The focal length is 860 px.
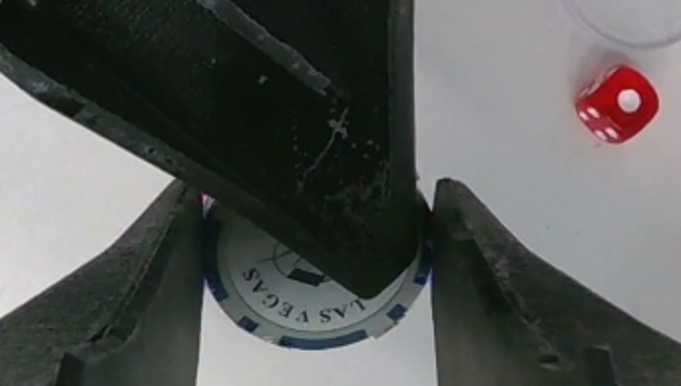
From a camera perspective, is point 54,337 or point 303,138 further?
point 303,138

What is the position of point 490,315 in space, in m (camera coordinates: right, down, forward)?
(0.015, 0.012, 0.090)

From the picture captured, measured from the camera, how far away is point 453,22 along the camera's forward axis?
256 mm

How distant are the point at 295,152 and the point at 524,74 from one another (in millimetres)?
148

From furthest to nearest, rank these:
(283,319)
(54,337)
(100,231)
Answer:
(100,231), (283,319), (54,337)

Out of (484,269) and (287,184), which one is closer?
(484,269)

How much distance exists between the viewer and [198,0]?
11.0 cm

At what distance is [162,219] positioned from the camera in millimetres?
121

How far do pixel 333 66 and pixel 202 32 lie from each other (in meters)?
0.019

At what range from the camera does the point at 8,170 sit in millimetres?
241

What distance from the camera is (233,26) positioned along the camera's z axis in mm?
114

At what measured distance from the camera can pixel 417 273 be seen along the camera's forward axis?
0.149 m

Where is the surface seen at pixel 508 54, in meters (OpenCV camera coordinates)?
(0.051, -0.042, 0.258)

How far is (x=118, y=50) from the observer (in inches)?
4.38

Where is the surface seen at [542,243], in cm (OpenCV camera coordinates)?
(6.0, 1.4, 25.8)

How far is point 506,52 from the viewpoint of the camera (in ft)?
0.846

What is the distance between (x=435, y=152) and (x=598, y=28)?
0.211 ft

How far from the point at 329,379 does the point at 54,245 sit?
0.086 m

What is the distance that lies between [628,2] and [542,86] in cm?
3.9

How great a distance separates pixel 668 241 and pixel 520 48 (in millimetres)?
73

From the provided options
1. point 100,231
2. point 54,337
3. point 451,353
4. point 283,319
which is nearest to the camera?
point 54,337

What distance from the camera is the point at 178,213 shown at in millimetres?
123
